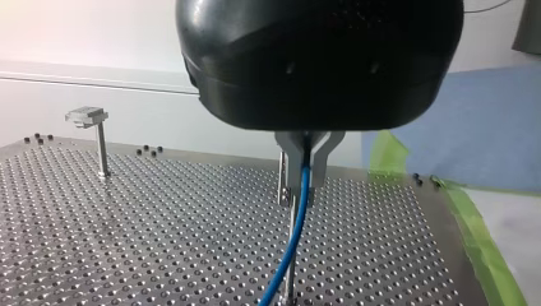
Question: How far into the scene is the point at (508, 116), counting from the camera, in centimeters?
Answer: 94.2

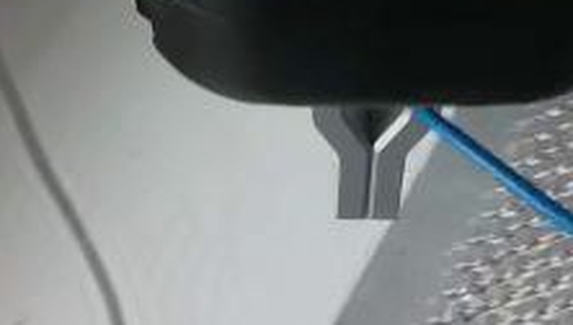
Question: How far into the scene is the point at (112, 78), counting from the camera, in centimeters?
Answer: 165.8

